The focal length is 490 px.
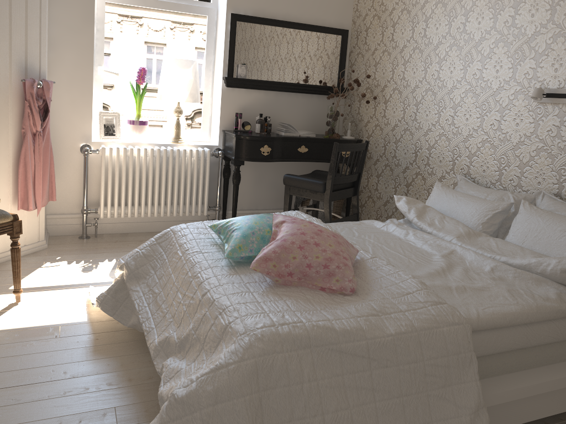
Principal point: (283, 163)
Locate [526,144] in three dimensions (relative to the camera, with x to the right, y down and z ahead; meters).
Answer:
(1.29, -0.10, 2.59)

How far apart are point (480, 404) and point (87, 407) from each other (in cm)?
129

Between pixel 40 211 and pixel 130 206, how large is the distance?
2.05 ft

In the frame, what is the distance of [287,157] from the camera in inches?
148

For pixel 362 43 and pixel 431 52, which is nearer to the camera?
pixel 431 52

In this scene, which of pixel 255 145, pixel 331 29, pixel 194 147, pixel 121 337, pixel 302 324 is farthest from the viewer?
pixel 331 29

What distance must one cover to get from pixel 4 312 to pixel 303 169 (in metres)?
2.53

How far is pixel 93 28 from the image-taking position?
3432 millimetres

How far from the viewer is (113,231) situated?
3688 millimetres

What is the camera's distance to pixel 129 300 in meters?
2.18

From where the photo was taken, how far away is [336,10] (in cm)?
415

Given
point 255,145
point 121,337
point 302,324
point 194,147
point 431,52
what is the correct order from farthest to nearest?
point 194,147
point 255,145
point 431,52
point 121,337
point 302,324

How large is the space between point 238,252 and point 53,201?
89.8 inches

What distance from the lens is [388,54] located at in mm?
3729

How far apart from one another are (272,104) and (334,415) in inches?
119

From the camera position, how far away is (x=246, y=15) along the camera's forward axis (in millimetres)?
3848

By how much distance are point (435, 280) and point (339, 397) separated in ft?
2.32

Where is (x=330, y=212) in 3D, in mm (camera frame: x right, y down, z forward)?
(314, 331, 3236)

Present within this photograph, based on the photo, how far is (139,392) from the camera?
1807 mm

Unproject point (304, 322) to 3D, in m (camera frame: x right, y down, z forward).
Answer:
(0.06, 0.44, 1.35)

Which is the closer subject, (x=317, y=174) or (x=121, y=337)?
(x=121, y=337)

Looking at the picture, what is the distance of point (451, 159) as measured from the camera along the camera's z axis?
3.09 metres

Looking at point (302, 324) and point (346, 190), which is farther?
point (346, 190)
